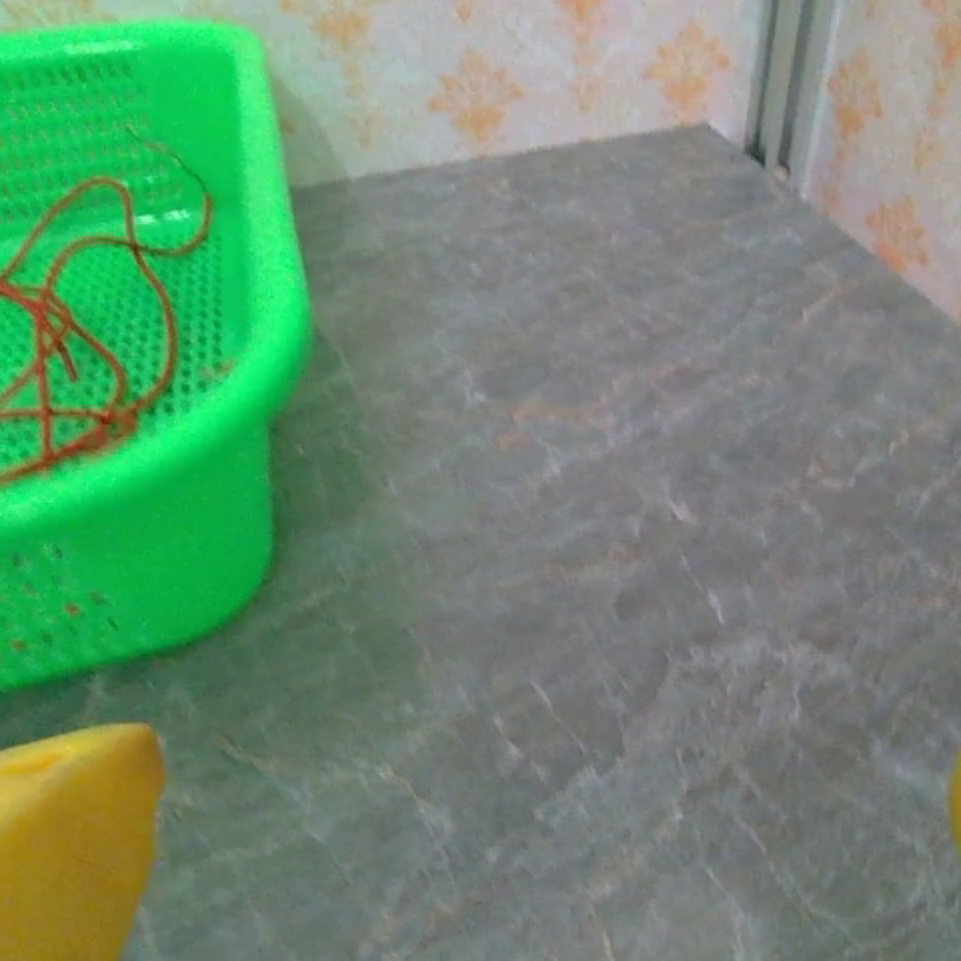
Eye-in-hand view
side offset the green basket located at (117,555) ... left by 0.109 m
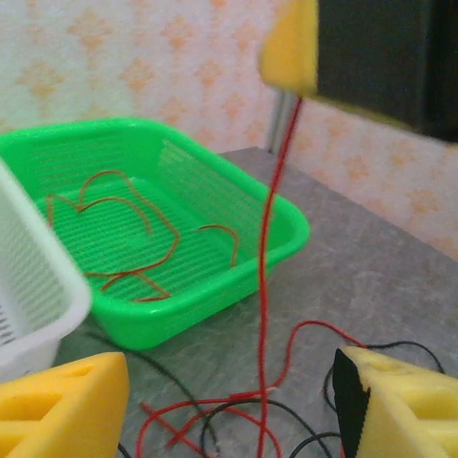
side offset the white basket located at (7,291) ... left by 0.230 m
